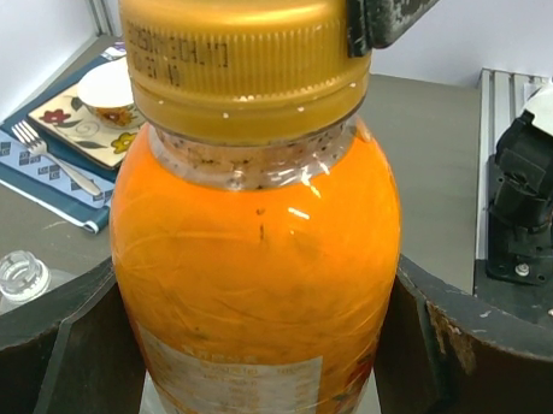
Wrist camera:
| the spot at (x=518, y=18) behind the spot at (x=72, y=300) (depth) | 24.0 inches. |
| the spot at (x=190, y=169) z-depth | 3.0 inches. |
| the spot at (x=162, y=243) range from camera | 3.2 inches. |
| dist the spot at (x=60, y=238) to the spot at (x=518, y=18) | 28.3 inches. |
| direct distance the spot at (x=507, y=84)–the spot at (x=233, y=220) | 31.6 inches. |
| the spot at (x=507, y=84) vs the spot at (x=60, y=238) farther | The spot at (x=507, y=84). |
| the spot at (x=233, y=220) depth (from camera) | 3.0 inches. |
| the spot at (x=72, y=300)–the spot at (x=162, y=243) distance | 1.0 inches. |
